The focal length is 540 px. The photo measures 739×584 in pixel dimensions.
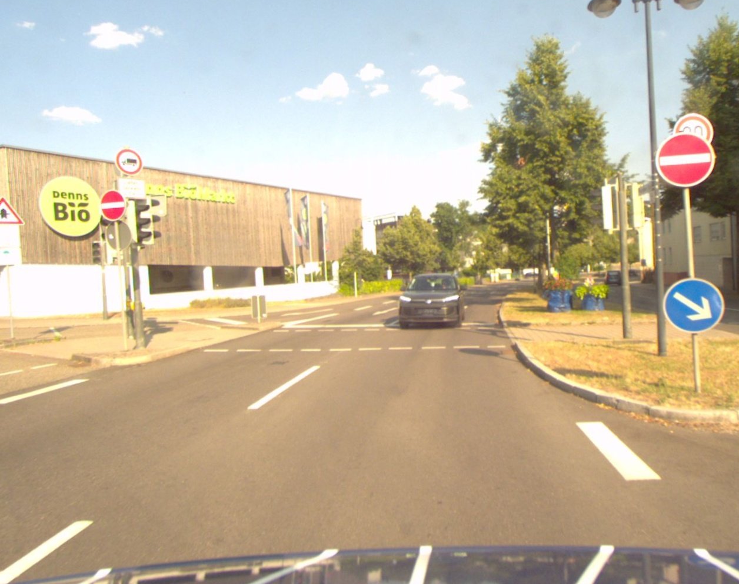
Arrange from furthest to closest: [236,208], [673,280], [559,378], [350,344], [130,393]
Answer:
[673,280] → [236,208] → [350,344] → [130,393] → [559,378]

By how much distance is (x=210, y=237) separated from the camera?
119ft

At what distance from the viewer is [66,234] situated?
28.5m

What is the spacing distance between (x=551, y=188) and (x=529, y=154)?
2.04 metres

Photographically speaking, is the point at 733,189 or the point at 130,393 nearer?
the point at 130,393

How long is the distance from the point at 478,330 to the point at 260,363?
6.96 m

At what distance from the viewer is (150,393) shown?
859 centimetres

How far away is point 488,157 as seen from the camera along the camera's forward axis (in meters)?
24.8

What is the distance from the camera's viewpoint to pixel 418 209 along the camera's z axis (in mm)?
55516

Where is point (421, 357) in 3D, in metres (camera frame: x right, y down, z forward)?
(1.14, 1.32, 10.88)

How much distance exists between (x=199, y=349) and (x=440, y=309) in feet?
21.7

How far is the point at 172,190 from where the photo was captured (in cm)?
3390

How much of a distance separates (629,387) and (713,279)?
3853 centimetres

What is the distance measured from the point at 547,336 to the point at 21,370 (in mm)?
11495

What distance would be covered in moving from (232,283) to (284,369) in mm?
36899

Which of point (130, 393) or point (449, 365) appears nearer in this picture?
point (130, 393)

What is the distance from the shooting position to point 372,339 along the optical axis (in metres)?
14.4

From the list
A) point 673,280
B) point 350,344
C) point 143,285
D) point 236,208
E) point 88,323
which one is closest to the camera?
point 350,344

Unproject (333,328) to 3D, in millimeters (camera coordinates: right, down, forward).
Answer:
(-1019, 1182, 17723)

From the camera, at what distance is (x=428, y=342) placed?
13.2 m

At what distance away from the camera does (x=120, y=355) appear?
1287 centimetres

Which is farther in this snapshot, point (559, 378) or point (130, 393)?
point (130, 393)

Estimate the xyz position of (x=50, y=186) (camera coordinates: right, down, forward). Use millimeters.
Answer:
(-15285, -5185, 27928)
